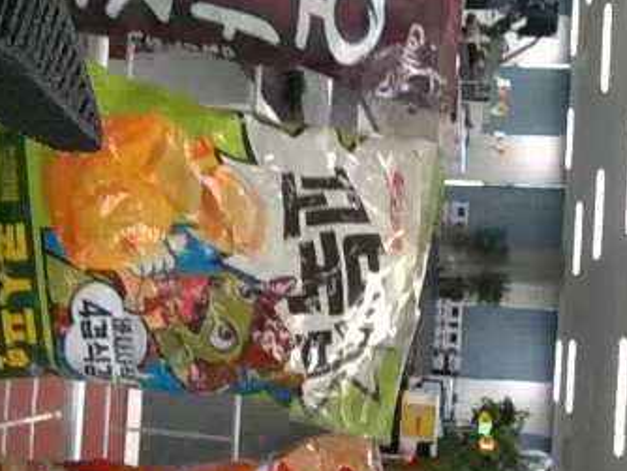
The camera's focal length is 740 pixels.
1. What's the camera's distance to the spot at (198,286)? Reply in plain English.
The camera is 35.2 centimetres from the spot at (198,286).
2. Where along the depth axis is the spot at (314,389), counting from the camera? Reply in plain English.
Around 38.0 centimetres.
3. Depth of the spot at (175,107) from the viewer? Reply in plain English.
Maybe 36.1 centimetres.
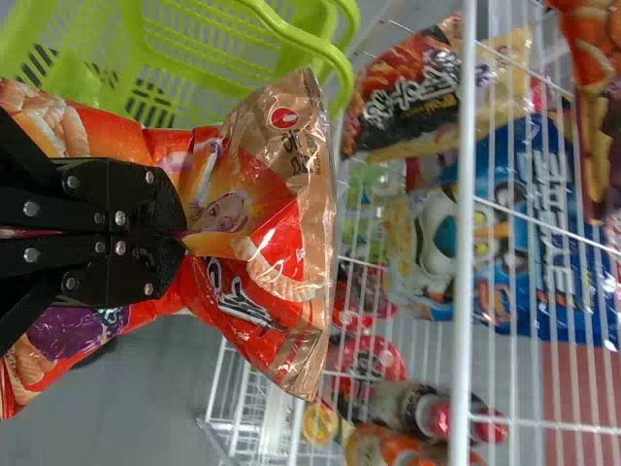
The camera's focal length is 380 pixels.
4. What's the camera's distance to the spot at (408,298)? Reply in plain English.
The camera is 55.4 centimetres from the spot at (408,298).
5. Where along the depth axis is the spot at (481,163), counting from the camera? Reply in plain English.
Around 49.1 centimetres.
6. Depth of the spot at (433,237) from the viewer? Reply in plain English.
Maybe 53.0 centimetres.
